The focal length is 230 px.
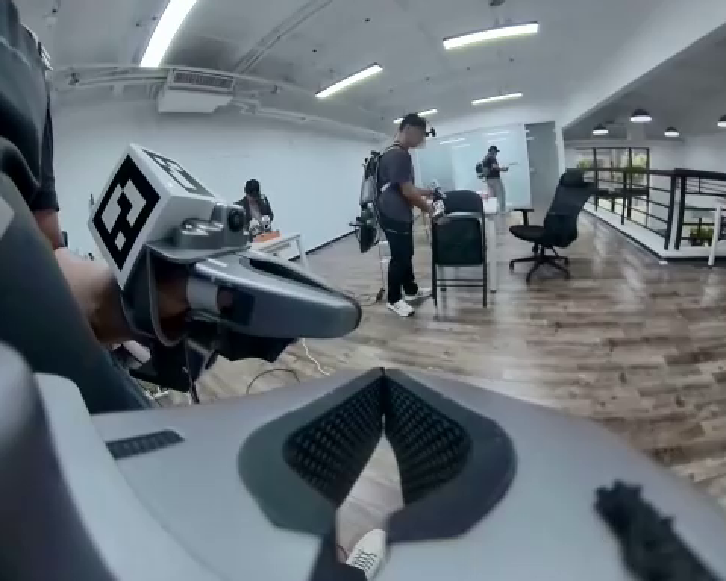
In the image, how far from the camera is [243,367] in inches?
69.16

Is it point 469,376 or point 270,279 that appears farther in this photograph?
point 469,376

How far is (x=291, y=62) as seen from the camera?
2.591m

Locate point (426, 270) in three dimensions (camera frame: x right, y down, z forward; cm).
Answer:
(79.6, -23.8, 277.8)

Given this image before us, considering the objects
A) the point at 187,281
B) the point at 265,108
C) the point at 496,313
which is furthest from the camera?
the point at 265,108

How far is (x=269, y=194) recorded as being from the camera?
3674mm

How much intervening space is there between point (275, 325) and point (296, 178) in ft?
15.150

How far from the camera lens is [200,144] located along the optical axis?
2644 millimetres

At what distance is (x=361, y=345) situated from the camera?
1.771m

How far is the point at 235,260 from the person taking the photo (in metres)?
0.143

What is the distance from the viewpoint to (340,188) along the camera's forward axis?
16.001ft

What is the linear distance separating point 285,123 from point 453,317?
444.8cm

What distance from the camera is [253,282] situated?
124 mm

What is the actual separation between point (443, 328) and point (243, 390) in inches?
60.14

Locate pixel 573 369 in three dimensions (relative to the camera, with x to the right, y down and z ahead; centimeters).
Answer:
(114.3, 48.5, 95.3)

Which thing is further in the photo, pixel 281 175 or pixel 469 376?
pixel 281 175

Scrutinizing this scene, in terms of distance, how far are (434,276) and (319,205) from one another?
3.466 m

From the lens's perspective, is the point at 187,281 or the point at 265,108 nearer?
the point at 187,281

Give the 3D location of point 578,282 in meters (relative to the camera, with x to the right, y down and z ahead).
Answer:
(1.955, -0.005, 1.577)

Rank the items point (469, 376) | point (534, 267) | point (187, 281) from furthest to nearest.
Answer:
point (534, 267) > point (469, 376) > point (187, 281)

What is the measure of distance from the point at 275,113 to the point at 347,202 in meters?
2.505

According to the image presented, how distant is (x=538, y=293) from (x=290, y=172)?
4323 millimetres

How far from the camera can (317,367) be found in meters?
1.621
